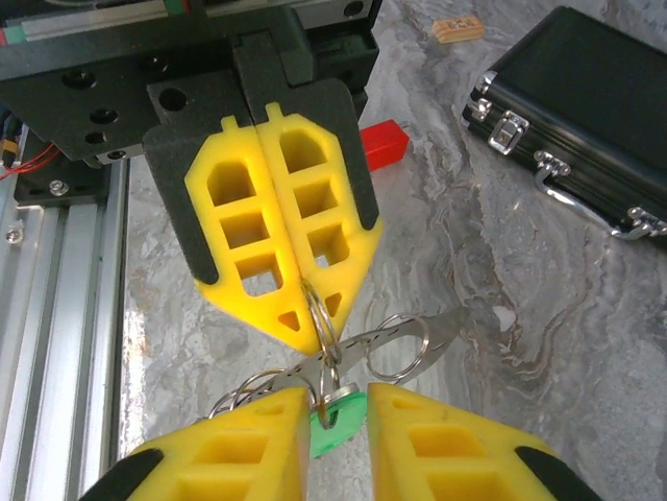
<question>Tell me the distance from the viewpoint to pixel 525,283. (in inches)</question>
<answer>around 13.7 in</answer>
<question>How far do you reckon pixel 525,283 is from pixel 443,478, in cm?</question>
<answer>around 32.4 cm</answer>
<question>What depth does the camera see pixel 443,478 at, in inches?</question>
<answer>around 2.3 in</answer>
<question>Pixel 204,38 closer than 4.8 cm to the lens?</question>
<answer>no</answer>
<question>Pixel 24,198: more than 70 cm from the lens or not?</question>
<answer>no</answer>
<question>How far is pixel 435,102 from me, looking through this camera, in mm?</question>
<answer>around 454 mm</answer>
